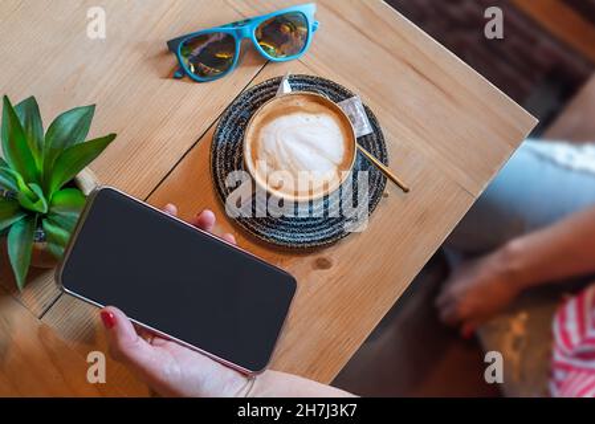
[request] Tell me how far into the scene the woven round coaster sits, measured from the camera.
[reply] Approx. 34.4 inches.
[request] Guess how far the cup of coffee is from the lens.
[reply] Approx. 33.4 inches.
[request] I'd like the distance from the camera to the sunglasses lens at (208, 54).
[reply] Approx. 34.7 inches.
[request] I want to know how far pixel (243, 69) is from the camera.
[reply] Approx. 35.1 inches.
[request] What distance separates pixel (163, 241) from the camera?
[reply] Approx. 32.3 inches.
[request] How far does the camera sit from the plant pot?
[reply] Approx. 33.1 inches.
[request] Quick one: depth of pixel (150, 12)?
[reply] Approx. 34.8 inches.
